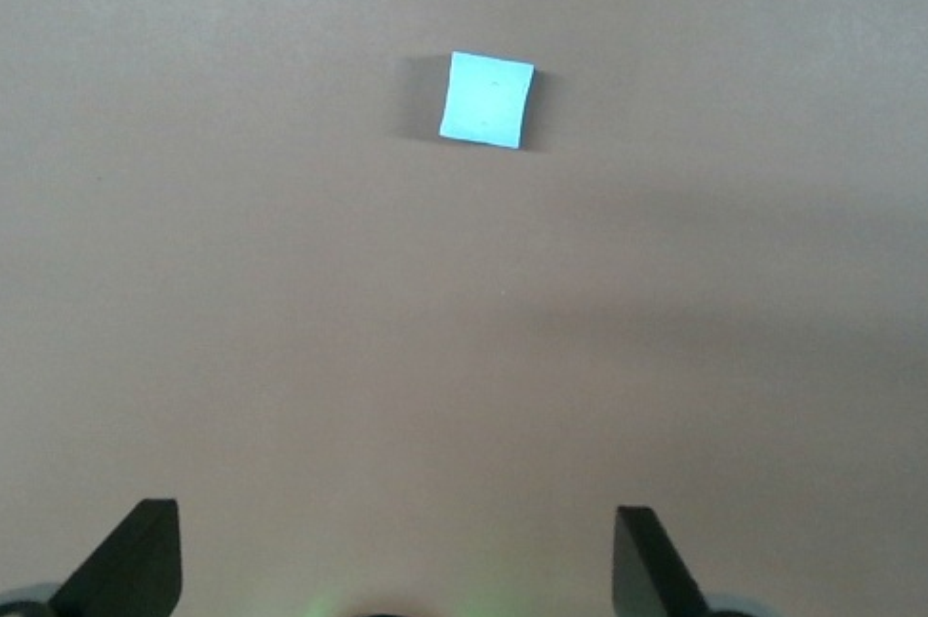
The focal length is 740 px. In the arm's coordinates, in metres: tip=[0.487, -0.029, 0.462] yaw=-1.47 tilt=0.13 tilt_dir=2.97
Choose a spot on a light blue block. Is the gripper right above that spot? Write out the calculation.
Light blue block: pixel (486, 90)
Where the gripper would land: (451, 222)
Error right in the picture ≈ 0.030 m
Error up in the picture ≈ 0.108 m
Picture right, in the arm's axes = (cos(yaw), sin(yaw)) = (cos(-1.47), sin(-1.47)) = (0.101, -0.995)
Picture up, in the arm's axes = (-sin(yaw), cos(yaw)) = (0.995, 0.101)
Move = error right × picture right + error up × picture up = 0.030 × (0.101, -0.995) + 0.108 × (0.995, 0.101) = (0.110, -0.019) m
Target = tip + move = (0.487, -0.029) + (0.110, -0.019) = (0.597, -0.048) m
Distance to move = √(0.110² + (-0.019)²) = 0.112 m
Lined up (within 0.02 m)? 0.112 ≥ 0.02, so no
